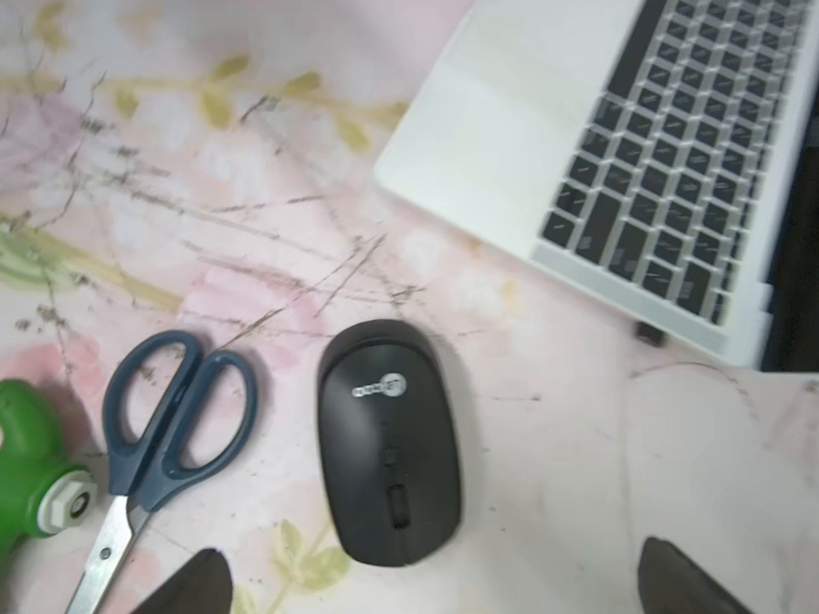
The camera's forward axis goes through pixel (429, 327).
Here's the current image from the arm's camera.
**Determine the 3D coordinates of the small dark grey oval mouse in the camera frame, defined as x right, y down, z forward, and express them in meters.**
(-0.017, 0.047, 0.183)

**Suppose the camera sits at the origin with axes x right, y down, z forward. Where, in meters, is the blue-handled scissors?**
(-0.113, 0.036, 0.199)

